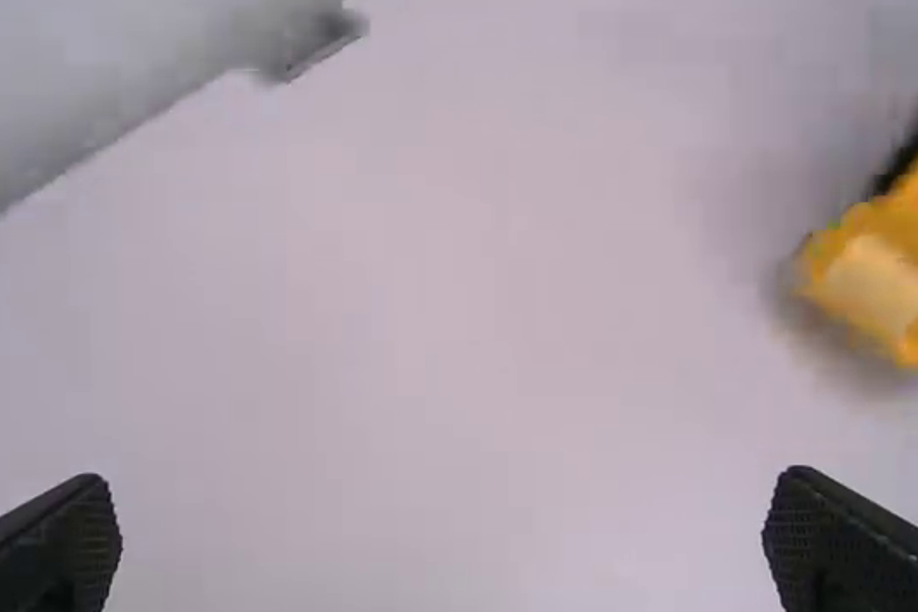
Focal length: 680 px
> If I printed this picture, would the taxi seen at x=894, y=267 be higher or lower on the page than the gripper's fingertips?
higher
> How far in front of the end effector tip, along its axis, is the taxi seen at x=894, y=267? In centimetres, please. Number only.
12.9
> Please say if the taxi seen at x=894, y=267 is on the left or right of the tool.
right
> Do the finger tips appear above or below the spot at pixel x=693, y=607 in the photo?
above
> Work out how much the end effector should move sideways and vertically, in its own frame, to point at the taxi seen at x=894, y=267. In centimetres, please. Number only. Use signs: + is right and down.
(15.0, 2.6)
